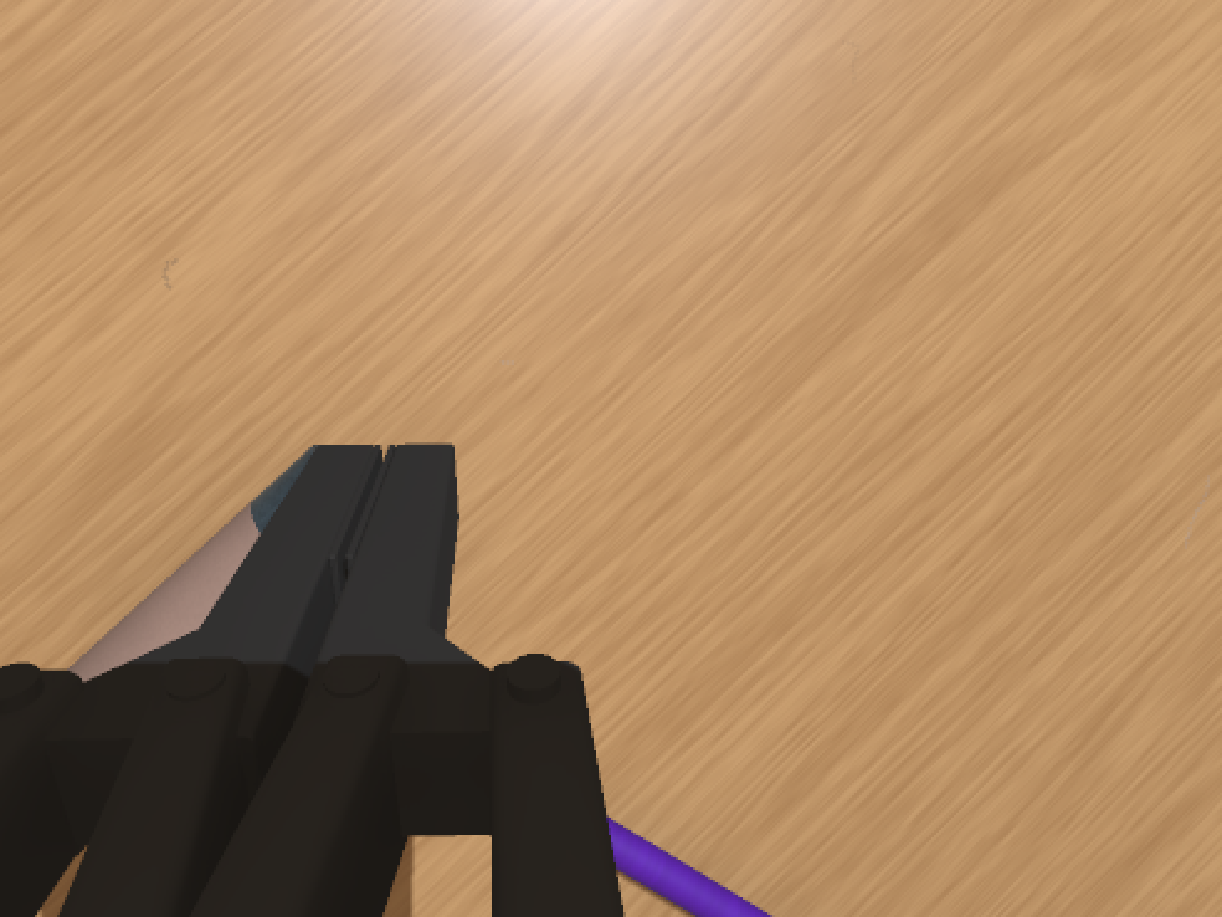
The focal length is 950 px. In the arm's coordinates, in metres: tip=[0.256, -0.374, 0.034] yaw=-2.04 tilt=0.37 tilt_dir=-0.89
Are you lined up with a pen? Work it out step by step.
Pen: at (728, 910)
Where the gripper would land: (403, 422)
Gap right in the picture: about 0.068 m
Gap up in the picture: about -0.107 m
Picture right, in the arm's axes = (cos(yaw), sin(yaw)) = (cos(-2.04), sin(-2.04)) = (-0.452, -0.892)
Picture up, in the arm's axes = (-sin(yaw), cos(yaw)) = (0.892, -0.452)
Move = gap right * picture right + gap up * picture up = 0.068 * (-0.452, -0.892) + (-0.107) * (0.892, -0.452) = (-0.126, -0.012) m
Target = tip + move = (0.256, -0.374) + (-0.126, -0.012) = (0.130, -0.386) m
Distance to move = sqrt((-0.126)^2 + (-0.012)^2) = 0.127 m
Lined up (within 0.02 m)? 0.127 >= 0.02, so no
